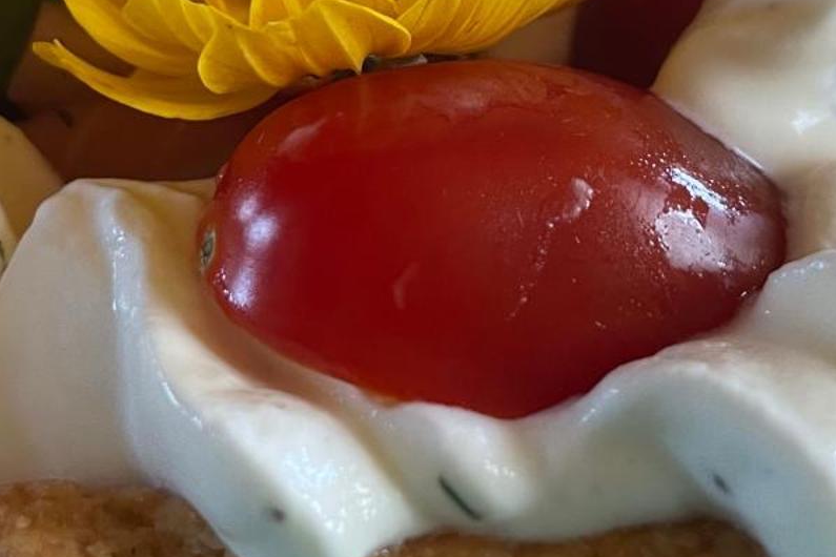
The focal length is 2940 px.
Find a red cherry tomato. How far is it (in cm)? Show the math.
Pixel: (485, 232)
Edge pixels: (199, 236), (783, 228)
Size in the image = sqrt((783 - 199)^2 + (236 - 228)^2) = 584 px
Real size ≈ 3.2 cm
Distance = focal length * real size / size in the image = 2940 * 3.2 / 584 = 16.1 cm
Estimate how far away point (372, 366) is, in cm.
15.7
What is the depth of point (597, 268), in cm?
15.8
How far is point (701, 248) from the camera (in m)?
0.162
